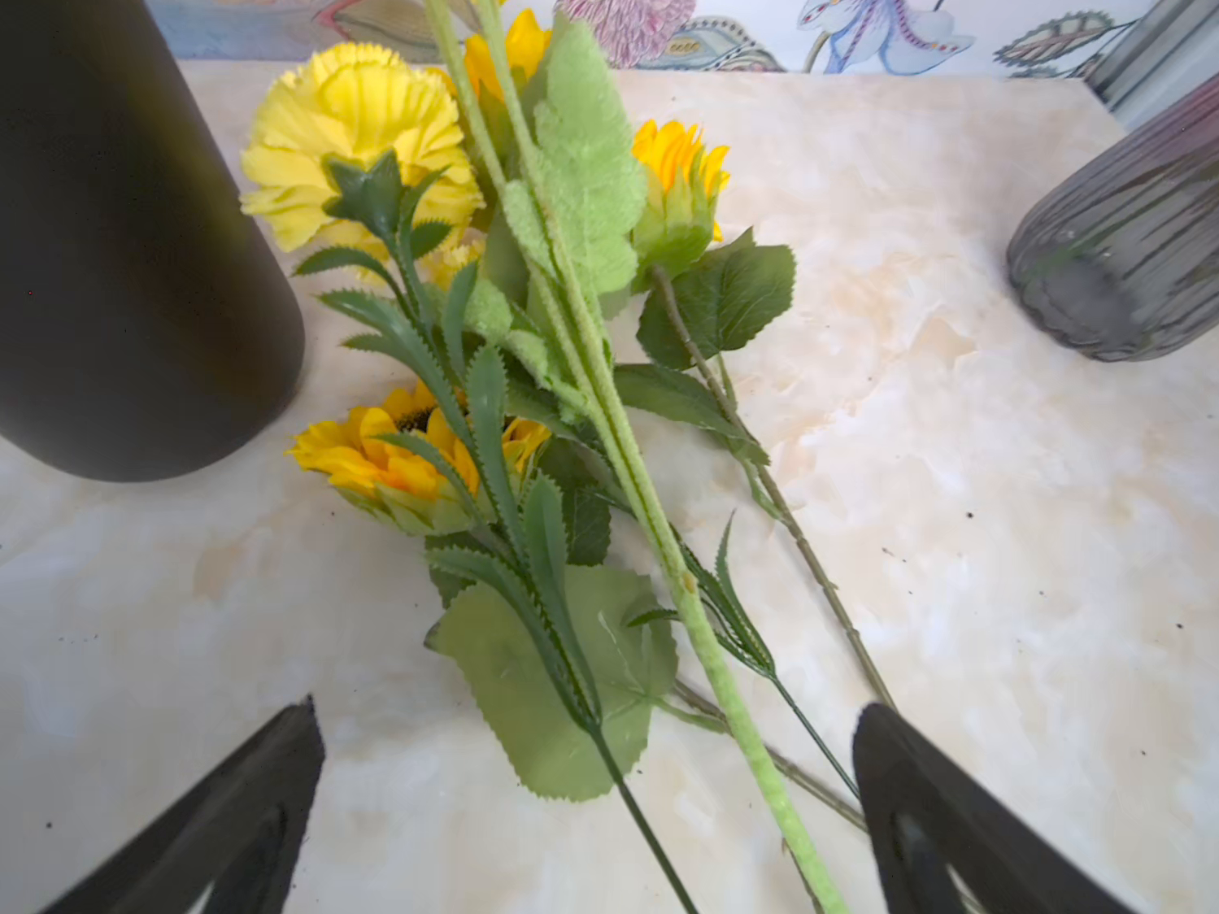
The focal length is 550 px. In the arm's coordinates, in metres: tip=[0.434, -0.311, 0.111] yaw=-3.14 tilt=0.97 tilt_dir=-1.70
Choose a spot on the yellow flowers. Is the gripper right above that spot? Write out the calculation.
Yellow flowers: pixel (358, 135)
Spot straight below the gripper: (542, 739)
Gap right in the picture ≈ -0.064 m
Gap up in the picture ≈ 0.138 m
Picture right, in the arm's axes = (cos(yaw), sin(yaw)) = (cos(-3.14), sin(-3.14)) = (-1.000, -0.002)
Picture up, in the arm's axes = (-sin(yaw), cos(yaw)) = (0.002, -1.000)
Move = gap right × picture right + gap up × picture up = -0.064 × (-1.000, -0.002) + 0.138 × (0.002, -1.000) = (0.064, -0.138) m
Target = tip + move = (0.434, -0.311) + (0.064, -0.138) = (0.498, -0.449) m
Length of the move = √(0.064² + (-0.138)²) = 0.152 m
Lined up (within 0.02 m)? 0.152 ≥ 0.02, so no
